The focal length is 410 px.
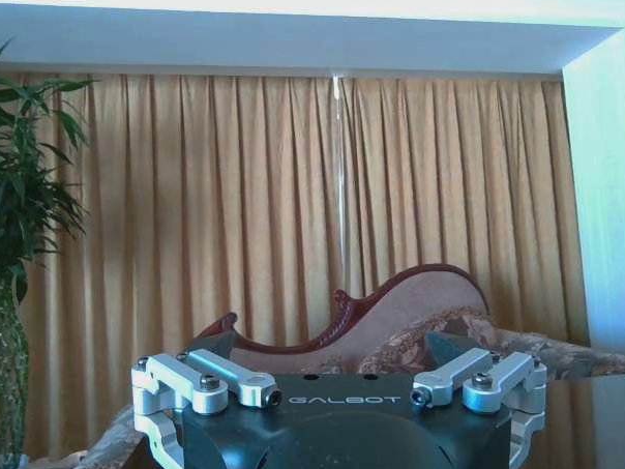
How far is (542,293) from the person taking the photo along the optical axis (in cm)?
285.6

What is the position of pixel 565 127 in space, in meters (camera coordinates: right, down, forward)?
(1.824, -0.768, 2.942)

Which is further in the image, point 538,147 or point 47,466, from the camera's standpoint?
point 538,147

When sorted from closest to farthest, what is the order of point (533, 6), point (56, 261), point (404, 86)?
point (533, 6), point (56, 261), point (404, 86)

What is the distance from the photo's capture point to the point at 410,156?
282.8 cm

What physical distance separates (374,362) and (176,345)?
1.26 metres

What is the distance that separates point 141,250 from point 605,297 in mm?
2729

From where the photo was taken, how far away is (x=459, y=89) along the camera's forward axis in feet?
9.57

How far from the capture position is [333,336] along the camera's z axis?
2044 mm

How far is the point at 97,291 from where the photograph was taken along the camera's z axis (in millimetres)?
2399

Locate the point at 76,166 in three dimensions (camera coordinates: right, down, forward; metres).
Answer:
(-1.411, -0.407, 2.421)

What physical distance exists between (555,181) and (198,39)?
2547mm

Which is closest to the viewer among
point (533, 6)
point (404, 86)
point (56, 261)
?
point (533, 6)

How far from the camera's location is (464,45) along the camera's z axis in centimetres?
226.7

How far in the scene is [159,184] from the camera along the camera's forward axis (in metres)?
2.51

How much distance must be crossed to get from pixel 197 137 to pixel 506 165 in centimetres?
214.0

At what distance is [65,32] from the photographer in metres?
1.95

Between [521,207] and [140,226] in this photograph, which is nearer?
[140,226]

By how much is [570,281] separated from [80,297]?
3228 millimetres

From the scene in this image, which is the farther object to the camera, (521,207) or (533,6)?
(521,207)

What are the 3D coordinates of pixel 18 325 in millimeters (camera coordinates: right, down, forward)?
(-1279, 396, 1741)

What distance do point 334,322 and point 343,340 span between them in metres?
0.10

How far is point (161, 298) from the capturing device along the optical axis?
2.47m
